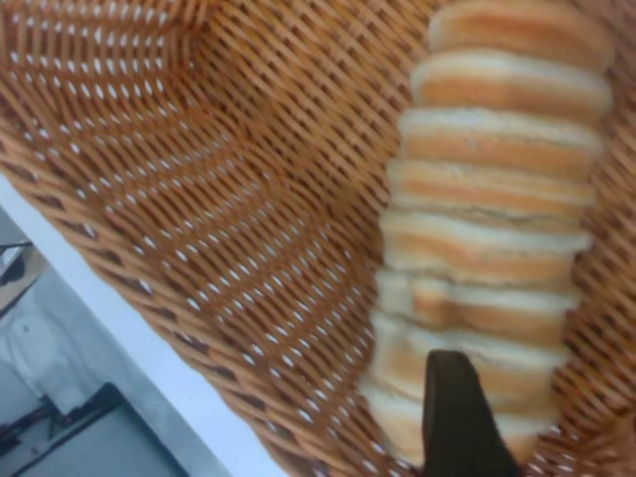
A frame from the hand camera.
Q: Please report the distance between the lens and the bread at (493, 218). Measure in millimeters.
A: Relative to the camera, the bread at (493, 218) sits at a depth of 168 mm.
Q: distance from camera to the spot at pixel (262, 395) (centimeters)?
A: Relative to the camera, the spot at pixel (262, 395) sits at a depth of 18.2 cm.
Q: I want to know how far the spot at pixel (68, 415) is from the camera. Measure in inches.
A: Seen from the camera, the spot at pixel (68, 415) lies at a depth of 29.6 in.
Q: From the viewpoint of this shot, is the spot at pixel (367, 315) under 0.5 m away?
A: Yes
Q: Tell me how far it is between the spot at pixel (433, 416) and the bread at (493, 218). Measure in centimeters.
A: A string stretched from the spot at pixel (433, 416) to the bread at (493, 218) would measure 8.5 cm.
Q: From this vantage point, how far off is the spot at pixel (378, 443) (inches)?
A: Along the camera's viewing axis, the spot at pixel (378, 443) is 7.6 in out.
